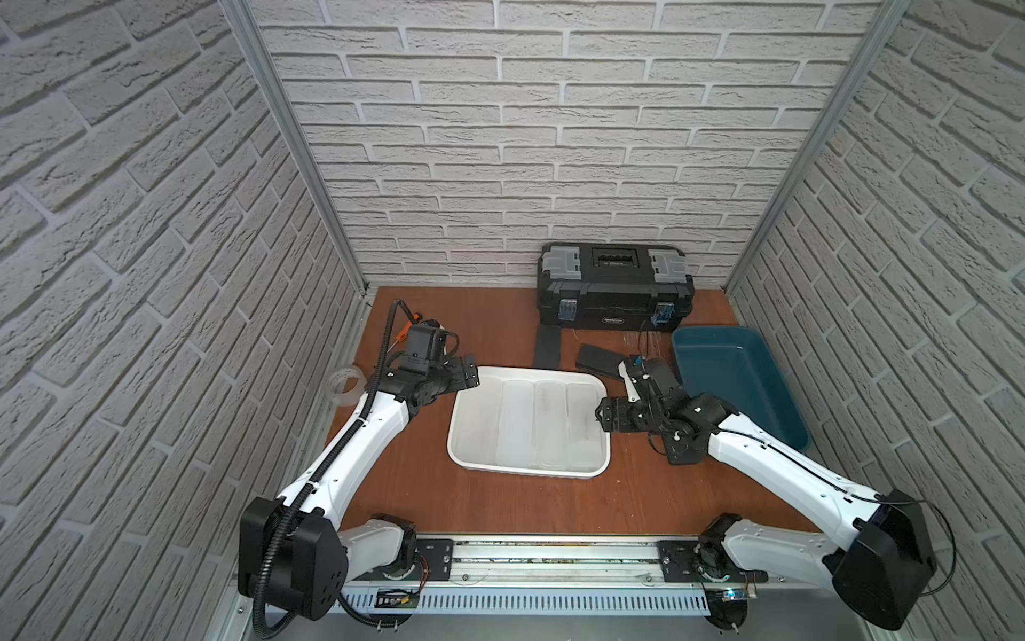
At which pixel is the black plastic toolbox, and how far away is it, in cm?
(582, 285), 99.8 cm
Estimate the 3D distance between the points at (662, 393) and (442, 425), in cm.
54.8
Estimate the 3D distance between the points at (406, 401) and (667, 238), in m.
0.902
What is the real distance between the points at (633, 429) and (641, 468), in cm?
20.0
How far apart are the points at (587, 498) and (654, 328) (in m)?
0.468
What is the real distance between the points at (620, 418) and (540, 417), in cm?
24.9
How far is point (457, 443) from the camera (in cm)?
86.9
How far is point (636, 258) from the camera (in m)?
1.058
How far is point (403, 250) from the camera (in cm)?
117.3
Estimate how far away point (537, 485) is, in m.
0.848
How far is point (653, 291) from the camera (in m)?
0.993
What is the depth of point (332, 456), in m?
0.461
